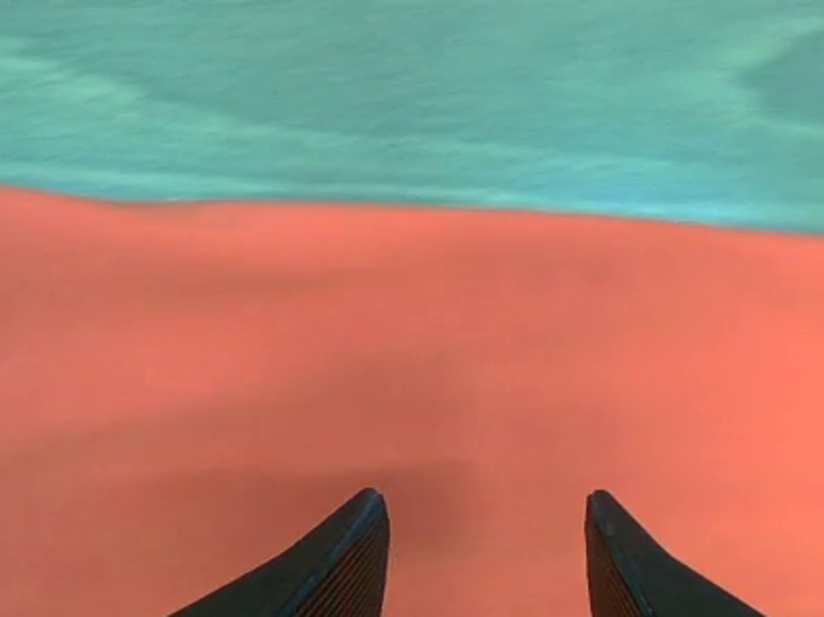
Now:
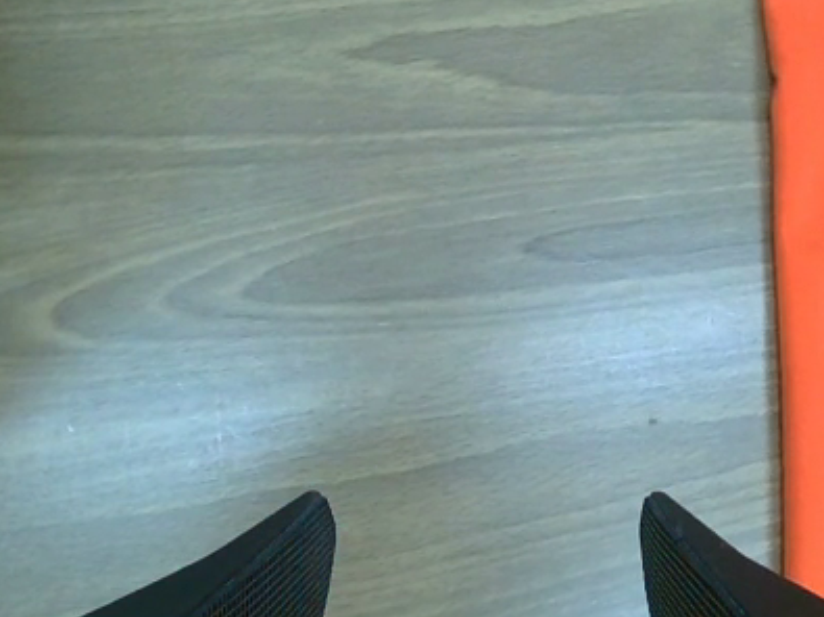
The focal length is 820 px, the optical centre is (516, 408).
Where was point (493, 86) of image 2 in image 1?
[129, 98]
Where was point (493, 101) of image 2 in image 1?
[126, 124]
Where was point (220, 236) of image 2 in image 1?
out of view
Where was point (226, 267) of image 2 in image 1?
out of view
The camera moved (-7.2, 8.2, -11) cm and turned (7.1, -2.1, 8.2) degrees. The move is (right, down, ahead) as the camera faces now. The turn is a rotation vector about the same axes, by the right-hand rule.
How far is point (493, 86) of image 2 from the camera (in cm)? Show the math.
Match in image 1: (129, 98)
Lens distortion: small
Corrected for the turn = (129, 98) rotated by (-7.1, 2.1, -8.2) degrees = (146, 266)
Parallax in x = 146 − 493 = -347 px
Pixels from centre = 146 − 516 = -370 px
Depth = (focal length × move right − pixels from centre × move ahead) ÷ parallax = (820 × (-7.2) − (-370) × (-11)) ÷ (-347) = (-5904 − 4070) ÷ (-347) = -9974 ÷ (-347) = 28.7 cm
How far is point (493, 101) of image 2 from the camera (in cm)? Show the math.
Match in image 1: (126, 124)
Lens distortion: small
Corrected for the turn = (126, 124) rotated by (-7.1, 2.1, -8.2) degrees = (146, 290)
Parallax in x = 146 − 493 = -347 px
Pixels from centre = 146 − 516 = -370 px
Depth = (focal length × move right − pixels from centre × move ahead) ÷ parallax = (820 × (-7.2) − (-370) × (-11)) ÷ (-347) = (-5904 − 4070) ÷ (-347) = -9974 ÷ (-347) = 28.7 cm
